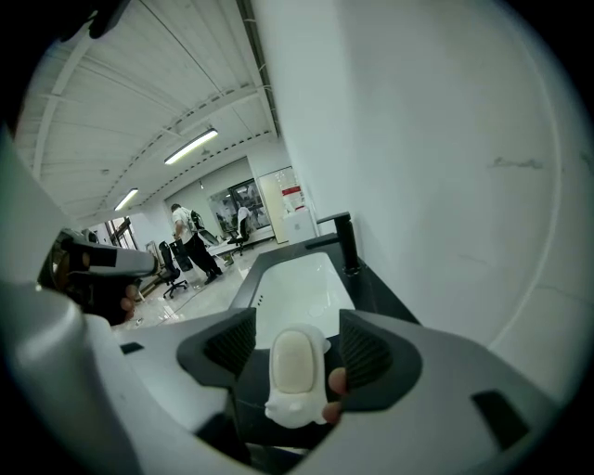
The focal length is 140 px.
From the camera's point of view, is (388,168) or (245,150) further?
(245,150)

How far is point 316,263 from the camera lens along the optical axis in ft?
2.030

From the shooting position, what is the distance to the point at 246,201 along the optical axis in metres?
3.632

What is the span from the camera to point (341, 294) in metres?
0.392

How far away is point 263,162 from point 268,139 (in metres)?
0.621

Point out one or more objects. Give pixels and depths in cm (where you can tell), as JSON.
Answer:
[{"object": "dish", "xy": [290, 412]}, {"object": "soap", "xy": [293, 361], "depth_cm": 15.5}]

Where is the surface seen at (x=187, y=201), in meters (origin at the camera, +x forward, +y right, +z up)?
(3.482, -3.294, 1.104)

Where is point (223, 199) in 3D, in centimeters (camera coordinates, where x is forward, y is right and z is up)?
(357.7, -210.0, 108.7)

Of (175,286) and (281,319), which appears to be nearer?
(281,319)

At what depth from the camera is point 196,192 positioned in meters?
3.439

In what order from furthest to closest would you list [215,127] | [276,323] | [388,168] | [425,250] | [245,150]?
[245,150] > [215,127] > [276,323] > [388,168] > [425,250]

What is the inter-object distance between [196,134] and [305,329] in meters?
3.333

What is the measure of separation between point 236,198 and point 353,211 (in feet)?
12.555

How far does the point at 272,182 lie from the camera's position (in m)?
3.085

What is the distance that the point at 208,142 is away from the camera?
2.360m

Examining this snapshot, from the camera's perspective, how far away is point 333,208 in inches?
24.87

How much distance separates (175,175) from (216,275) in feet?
10.101

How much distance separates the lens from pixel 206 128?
1.898 m
